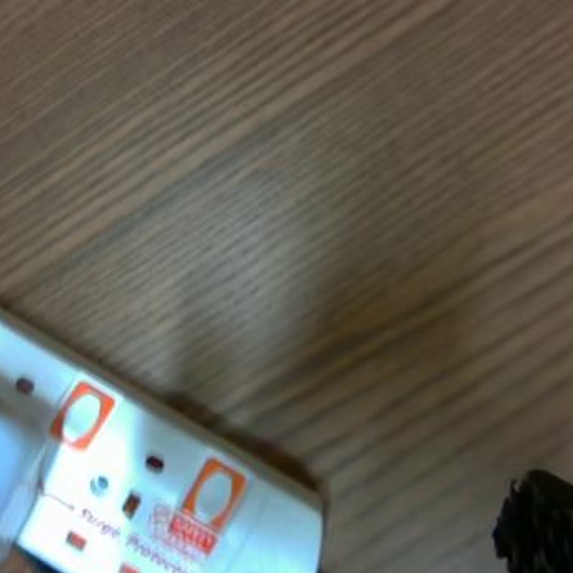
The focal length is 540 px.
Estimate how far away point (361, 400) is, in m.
0.209
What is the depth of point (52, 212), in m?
0.219
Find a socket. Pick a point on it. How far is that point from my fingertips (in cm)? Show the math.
Where the fingertips would meet: pixel (252, 497), depth ~ 9.5 cm
Socket: pixel (167, 518), depth ~ 19.0 cm
Forward = object depth - fingertip depth = 19.0 - 9.5 = 9.5 cm
Right of the fingertips ~ -3.0 cm
Down from the fingertips ~ 4.2 cm
Distance = sqrt(forward**2 + right**2 + down**2) = sqrt(9.5**2 + (-3.0)**2 + 4.2**2) = 10.8 cm
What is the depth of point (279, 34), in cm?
21.0
